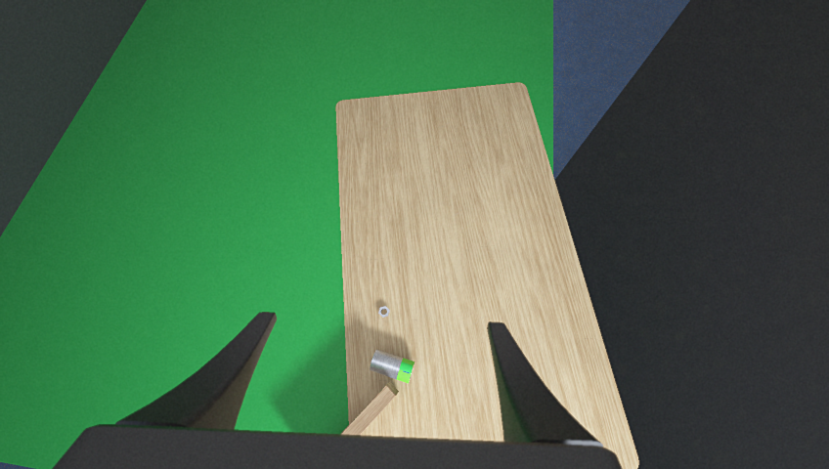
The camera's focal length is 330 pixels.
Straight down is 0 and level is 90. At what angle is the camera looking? About 21°.
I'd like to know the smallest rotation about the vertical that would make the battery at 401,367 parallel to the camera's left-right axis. About 17°.
